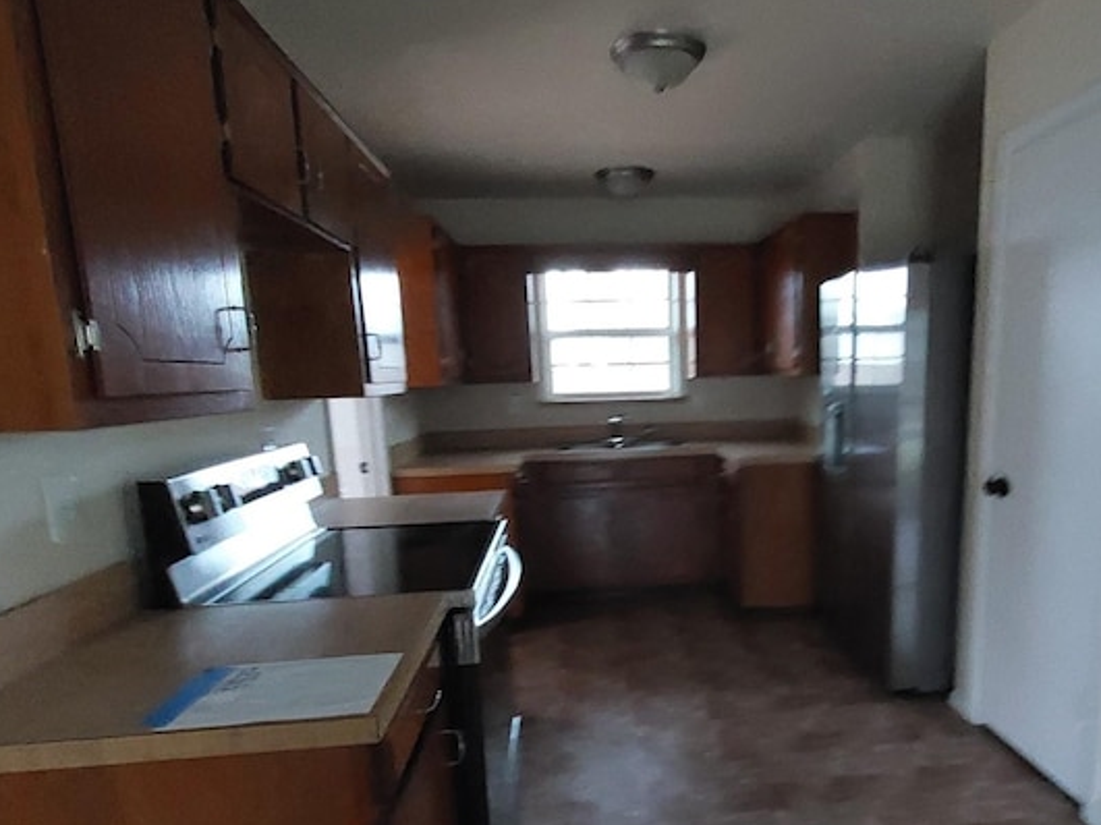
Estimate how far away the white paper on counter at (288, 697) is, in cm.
109.3
